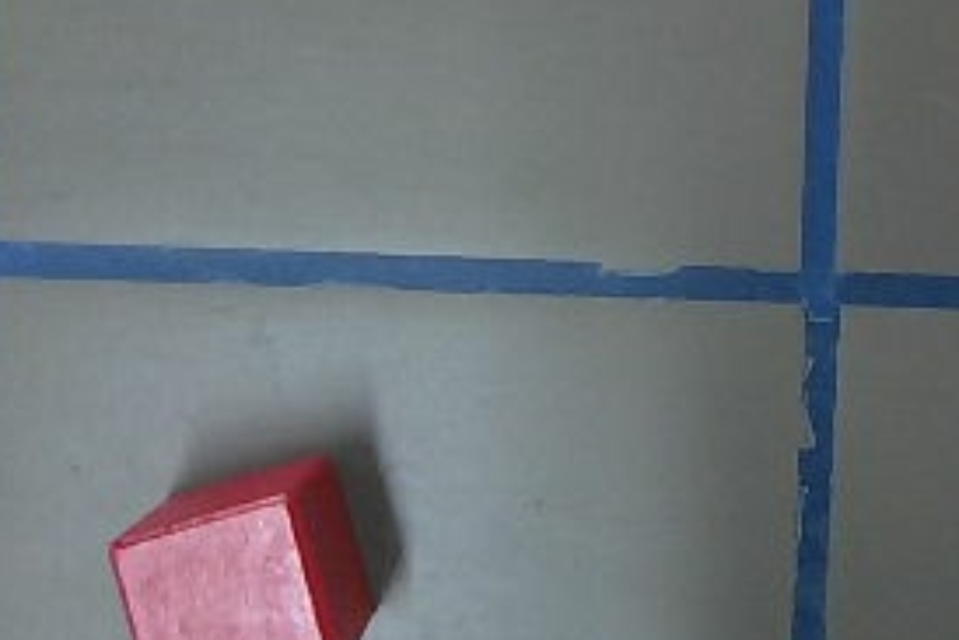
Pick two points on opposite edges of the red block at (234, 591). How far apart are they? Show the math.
Physical size: about 6.1 cm
Opposite edges: (132, 621), (357, 556)
Size in the image = sqrt((357 - 132)^2 + (621 - 556)^2) = 234 px
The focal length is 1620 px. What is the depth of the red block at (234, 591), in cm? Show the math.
Depth = focal length * physical size / size in the image = 1620 * 6.1 / 234 = 42.2 cm
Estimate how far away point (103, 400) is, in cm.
46.3
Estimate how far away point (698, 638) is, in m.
0.474
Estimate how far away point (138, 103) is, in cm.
45.9
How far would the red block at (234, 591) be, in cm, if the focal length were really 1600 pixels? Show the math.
Depth = focal length * physical size / size in the image = 1600 * 6.1 / 234 = 41.7 cm
